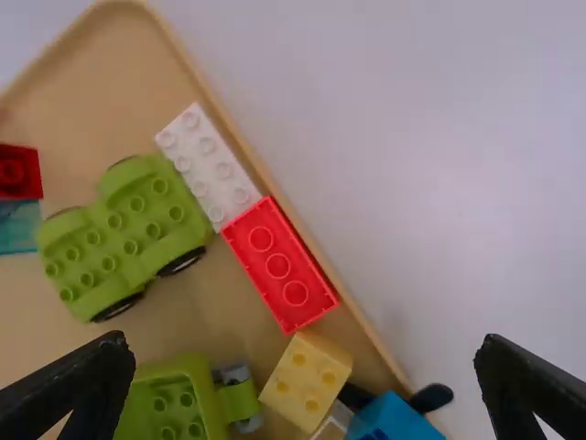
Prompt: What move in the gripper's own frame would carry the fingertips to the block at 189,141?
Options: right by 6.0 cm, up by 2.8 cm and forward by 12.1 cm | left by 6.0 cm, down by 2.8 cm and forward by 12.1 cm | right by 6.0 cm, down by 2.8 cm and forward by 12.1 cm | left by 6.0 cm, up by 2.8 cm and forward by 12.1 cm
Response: left by 6.0 cm, up by 2.8 cm and forward by 12.1 cm

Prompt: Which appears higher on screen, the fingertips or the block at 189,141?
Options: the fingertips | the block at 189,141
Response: the block at 189,141

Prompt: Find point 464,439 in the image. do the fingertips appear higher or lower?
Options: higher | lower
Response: higher

